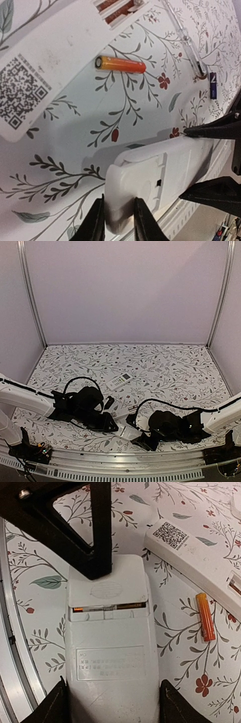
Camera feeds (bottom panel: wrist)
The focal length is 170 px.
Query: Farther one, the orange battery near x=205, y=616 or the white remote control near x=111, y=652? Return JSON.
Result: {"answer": "orange battery"}
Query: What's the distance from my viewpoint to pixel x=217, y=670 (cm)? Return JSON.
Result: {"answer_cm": 12.8}
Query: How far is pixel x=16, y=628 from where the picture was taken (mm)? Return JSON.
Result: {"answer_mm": 138}
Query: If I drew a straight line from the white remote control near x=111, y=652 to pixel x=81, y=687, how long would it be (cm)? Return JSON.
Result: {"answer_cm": 2.6}
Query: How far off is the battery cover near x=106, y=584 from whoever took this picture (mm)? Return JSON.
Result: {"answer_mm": 104}
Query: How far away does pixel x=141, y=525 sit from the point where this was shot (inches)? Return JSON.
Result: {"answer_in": 7.1}
